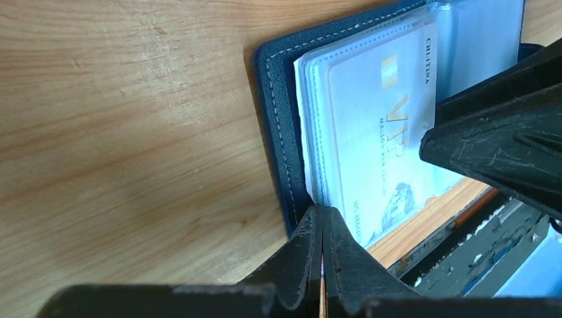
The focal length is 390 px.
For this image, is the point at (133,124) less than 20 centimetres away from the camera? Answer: yes
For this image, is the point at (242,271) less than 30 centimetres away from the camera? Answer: yes
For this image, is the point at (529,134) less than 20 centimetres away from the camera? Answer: yes
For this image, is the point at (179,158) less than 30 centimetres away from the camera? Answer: yes
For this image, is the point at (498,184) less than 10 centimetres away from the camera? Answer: no
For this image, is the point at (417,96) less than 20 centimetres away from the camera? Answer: yes
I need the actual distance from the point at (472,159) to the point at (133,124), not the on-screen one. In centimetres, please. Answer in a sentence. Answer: Taking depth into account, the point at (472,159) and the point at (133,124) are 11.9 centimetres apart.
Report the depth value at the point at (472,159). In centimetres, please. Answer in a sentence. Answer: The distance between the lens and the point at (472,159) is 14.4 centimetres.
